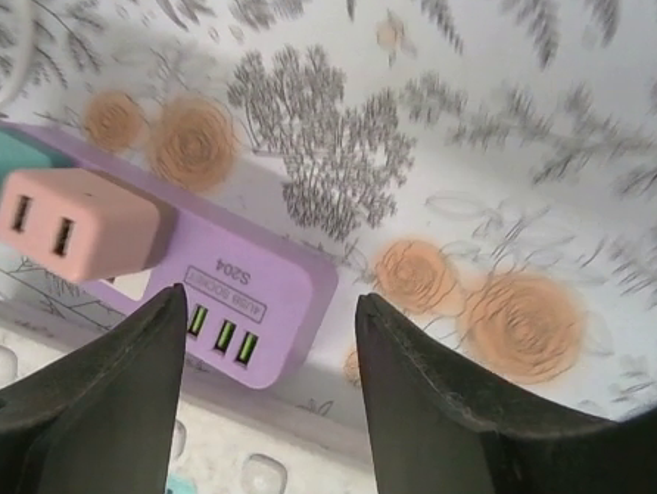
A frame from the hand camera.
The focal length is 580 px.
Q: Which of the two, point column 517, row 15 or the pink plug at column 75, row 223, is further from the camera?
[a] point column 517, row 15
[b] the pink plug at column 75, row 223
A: [a] point column 517, row 15
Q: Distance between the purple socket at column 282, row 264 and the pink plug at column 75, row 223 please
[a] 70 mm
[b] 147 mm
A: [a] 70 mm
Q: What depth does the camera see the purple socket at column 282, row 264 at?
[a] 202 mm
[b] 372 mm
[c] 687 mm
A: [a] 202 mm
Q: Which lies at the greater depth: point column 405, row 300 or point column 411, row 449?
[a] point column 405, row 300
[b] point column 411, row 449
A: [a] point column 405, row 300
